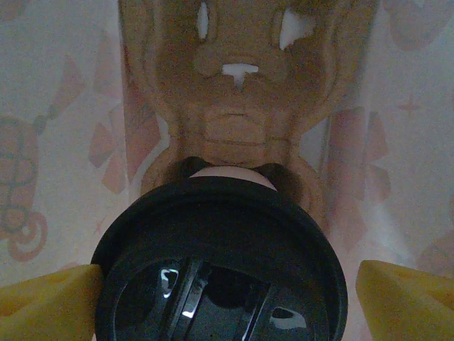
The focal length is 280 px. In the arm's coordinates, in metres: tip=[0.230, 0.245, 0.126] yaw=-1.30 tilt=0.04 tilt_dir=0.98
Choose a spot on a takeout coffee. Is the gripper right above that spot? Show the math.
Takeout coffee: pixel (220, 263)
Where the gripper would land: (231, 275)
Error right in the picture ≈ -0.002 m
Error up in the picture ≈ 0.017 m
Picture right, in the arm's axes = (cos(yaw), sin(yaw)) = (cos(-1.30), sin(-1.30)) = (0.267, -0.964)
Picture up, in the arm's axes = (-sin(yaw), cos(yaw)) = (0.964, 0.267)
Move = error right * picture right + error up * picture up = -0.002 * (0.267, -0.964) + 0.017 * (0.964, 0.267) = (0.016, 0.006) m
Target = tip + move = (0.230, 0.245) + (0.016, 0.006) = (0.246, 0.251) m
Distance to move = sqrt(0.016^2 + 0.006^2) = 0.017 m
Lined up (within 0.02 m)? 0.017 < 0.02, so yes
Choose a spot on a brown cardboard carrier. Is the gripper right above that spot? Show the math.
Brown cardboard carrier: pixel (241, 121)
Where the gripper would land: (231, 275)
Error right in the picture ≈ 0.005 m
Error up in the picture ≈ 0.036 m
Picture right, in the arm's axes = (cos(yaw), sin(yaw)) = (cos(-1.30), sin(-1.30)) = (0.267, -0.964)
Picture up, in the arm's axes = (-sin(yaw), cos(yaw)) = (0.964, 0.267)
Move = error right * picture right + error up * picture up = 0.005 * (0.267, -0.964) + 0.036 * (0.964, 0.267) = (0.036, 0.005) m
Target = tip + move = (0.230, 0.245) + (0.036, 0.005) = (0.266, 0.250) m
Distance to move = sqrt(0.036^2 + 0.005^2) = 0.036 m
Lined up (within 0.02 m)? 0.036 >= 0.02, so no
